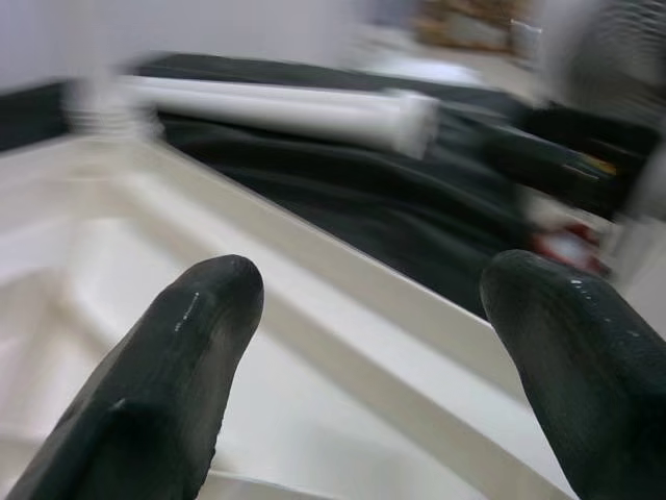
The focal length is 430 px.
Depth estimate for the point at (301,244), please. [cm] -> 23.4 cm.
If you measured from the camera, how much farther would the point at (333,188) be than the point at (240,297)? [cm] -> 24.4 cm.
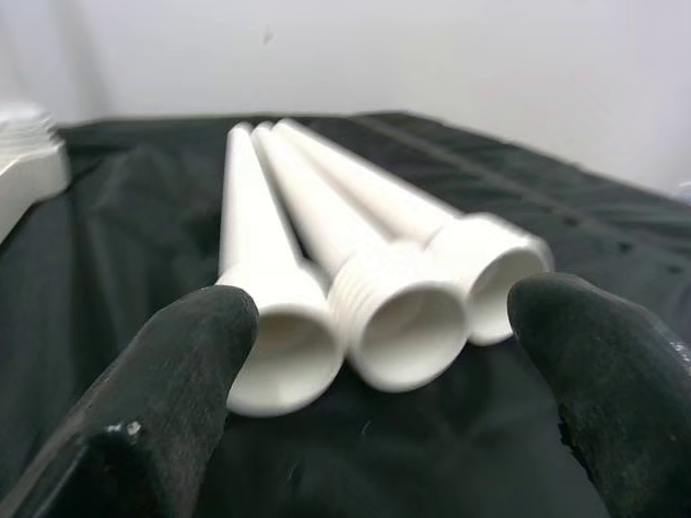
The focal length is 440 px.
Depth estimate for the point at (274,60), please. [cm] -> 54.4 cm.
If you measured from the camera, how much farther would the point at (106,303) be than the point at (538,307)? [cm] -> 9.2 cm.
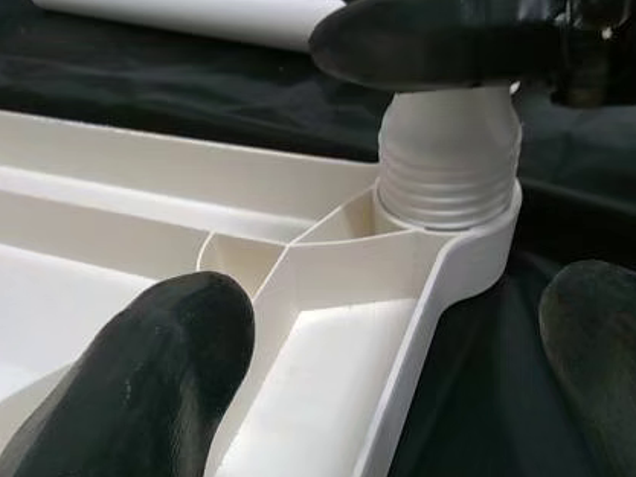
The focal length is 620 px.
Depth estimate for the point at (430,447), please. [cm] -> 18.7 cm.
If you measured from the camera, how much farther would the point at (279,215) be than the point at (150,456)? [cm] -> 19.9 cm.
